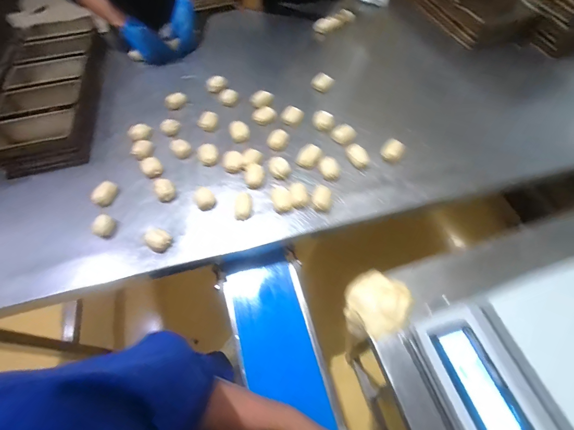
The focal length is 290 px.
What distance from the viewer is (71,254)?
68.4 centimetres

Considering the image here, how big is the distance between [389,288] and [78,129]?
0.866 metres

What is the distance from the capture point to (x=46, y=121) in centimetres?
80.6

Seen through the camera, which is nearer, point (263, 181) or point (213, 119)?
point (263, 181)

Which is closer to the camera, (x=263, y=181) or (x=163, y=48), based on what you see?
(x=263, y=181)

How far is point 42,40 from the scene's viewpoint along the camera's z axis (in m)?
0.946

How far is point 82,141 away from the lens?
2.663ft

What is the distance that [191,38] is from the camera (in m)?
1.013

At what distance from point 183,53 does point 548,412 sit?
4.084ft

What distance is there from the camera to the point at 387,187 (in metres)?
0.712

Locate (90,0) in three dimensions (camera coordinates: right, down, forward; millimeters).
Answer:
(-624, -682, 925)

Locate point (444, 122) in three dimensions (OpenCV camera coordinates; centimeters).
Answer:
(44.5, -26.2, 82.3)

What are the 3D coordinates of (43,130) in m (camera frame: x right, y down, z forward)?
(-0.675, -0.233, 0.806)

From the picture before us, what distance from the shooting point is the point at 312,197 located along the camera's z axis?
2.204ft

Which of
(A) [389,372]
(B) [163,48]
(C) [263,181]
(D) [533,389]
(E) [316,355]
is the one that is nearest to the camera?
(D) [533,389]

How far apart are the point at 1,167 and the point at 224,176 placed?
0.634 meters

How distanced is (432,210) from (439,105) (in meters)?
0.299

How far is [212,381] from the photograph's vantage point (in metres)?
0.363

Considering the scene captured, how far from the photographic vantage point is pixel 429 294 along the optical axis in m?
0.496

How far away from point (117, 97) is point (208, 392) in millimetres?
907

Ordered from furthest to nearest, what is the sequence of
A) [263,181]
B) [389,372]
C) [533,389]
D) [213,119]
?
[213,119], [263,181], [389,372], [533,389]

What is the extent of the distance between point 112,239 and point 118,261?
5.6cm

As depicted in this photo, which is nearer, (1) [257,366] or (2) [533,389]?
(2) [533,389]
